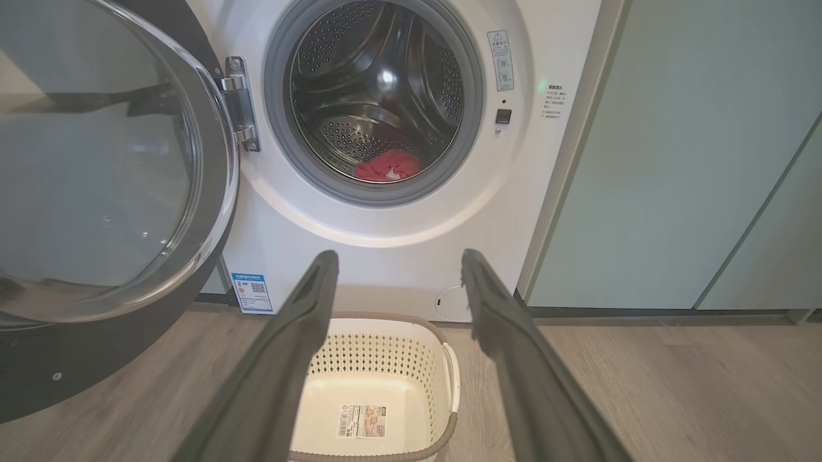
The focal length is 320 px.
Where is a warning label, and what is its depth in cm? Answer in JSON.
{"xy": [498, 36], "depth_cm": 42.8}
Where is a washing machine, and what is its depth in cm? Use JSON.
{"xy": [432, 79], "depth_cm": 46.2}
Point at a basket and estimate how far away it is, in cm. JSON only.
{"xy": [383, 367], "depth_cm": 60.7}
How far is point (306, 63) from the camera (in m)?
0.454
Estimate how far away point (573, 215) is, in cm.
56.9
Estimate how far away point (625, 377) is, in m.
0.641
